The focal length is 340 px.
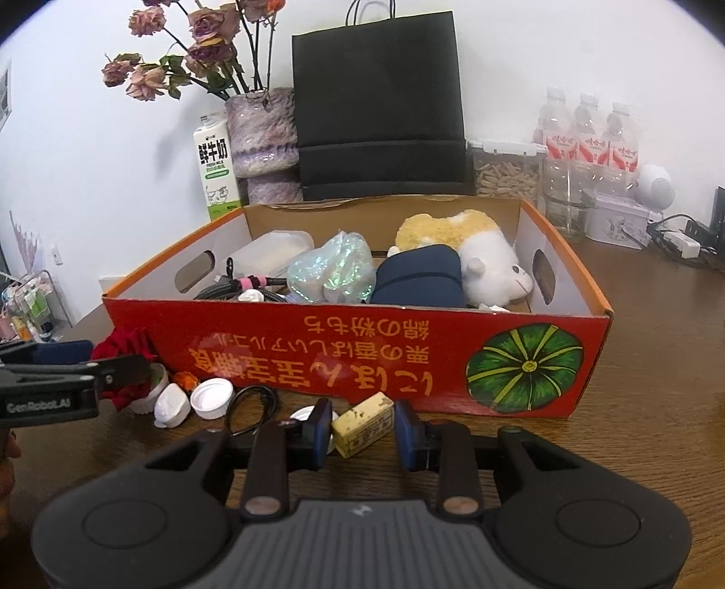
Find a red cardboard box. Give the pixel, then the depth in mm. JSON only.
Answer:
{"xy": [318, 335], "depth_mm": 166}

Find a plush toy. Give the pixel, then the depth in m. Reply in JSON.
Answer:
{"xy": [490, 258], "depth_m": 0.247}

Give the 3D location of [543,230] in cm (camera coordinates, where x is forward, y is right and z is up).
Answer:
(24.2, 14.8, 8.0)

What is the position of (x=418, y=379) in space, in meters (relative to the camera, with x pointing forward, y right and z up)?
(0.170, 0.028, -0.027)

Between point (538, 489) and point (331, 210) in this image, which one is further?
point (331, 210)

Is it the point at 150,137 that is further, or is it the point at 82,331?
the point at 150,137

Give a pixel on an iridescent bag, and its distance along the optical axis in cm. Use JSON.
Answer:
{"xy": [335, 272], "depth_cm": 23.8}

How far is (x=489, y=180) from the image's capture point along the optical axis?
430mm

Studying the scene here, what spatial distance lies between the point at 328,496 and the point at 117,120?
1.062 m

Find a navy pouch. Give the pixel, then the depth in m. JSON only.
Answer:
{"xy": [420, 280], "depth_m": 0.233}

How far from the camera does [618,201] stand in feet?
1.221

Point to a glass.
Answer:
[566, 213]

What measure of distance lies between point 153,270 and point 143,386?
0.122 m

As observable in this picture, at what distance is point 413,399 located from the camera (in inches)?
7.07

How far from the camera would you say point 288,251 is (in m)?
0.326

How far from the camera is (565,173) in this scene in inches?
15.38

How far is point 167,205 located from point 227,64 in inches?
18.61

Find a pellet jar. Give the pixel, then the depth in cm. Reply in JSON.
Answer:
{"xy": [504, 172], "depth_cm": 41.6}

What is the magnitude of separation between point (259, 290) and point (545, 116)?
1.670 ft

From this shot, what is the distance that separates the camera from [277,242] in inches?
13.08

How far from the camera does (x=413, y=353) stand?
16.0 cm

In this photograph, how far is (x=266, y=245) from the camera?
0.329 meters

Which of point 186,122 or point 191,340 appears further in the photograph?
point 186,122
